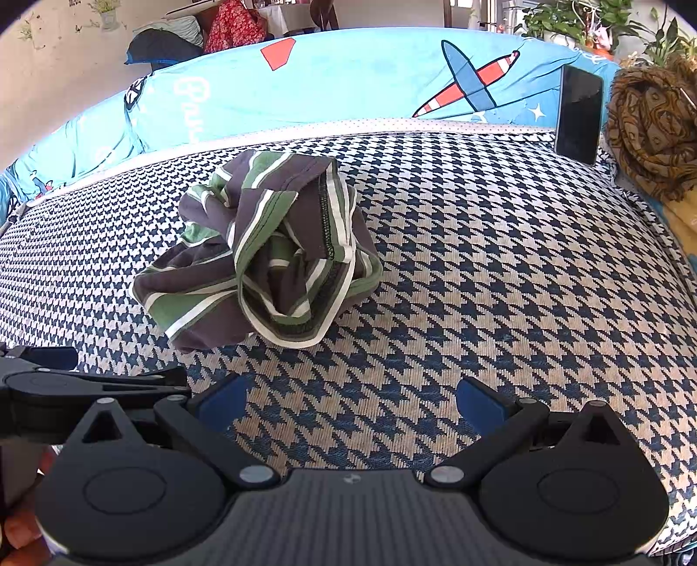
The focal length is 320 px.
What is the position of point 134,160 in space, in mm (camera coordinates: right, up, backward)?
(-454, 298, -522)

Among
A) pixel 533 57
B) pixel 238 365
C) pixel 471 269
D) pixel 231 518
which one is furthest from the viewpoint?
pixel 533 57

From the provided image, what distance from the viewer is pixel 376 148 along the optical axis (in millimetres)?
401

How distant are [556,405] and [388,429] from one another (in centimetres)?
10.9

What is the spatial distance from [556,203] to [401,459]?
30.4 cm

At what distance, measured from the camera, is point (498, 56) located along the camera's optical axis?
13.83 inches

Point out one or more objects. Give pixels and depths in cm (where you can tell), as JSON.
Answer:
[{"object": "cartoon aeroplane", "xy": [471, 82], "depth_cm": 38.7}, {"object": "dark phone", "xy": [578, 113], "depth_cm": 34.8}, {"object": "brown patterned scarf", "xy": [654, 130]}, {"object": "bright blue printed sheet", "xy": [357, 82], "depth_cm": 41.9}]

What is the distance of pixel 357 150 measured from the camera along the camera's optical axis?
401 mm

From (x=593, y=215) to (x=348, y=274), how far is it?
28.5 cm

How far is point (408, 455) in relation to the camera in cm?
16.9

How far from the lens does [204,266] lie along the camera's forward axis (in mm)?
226

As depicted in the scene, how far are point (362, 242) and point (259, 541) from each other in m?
0.26

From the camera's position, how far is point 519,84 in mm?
366

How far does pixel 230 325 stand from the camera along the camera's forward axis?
0.685 feet

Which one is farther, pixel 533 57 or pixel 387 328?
pixel 533 57

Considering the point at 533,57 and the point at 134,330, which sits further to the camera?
the point at 533,57

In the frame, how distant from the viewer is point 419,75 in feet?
1.31

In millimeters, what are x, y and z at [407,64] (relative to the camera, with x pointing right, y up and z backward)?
(86, 361, -391)
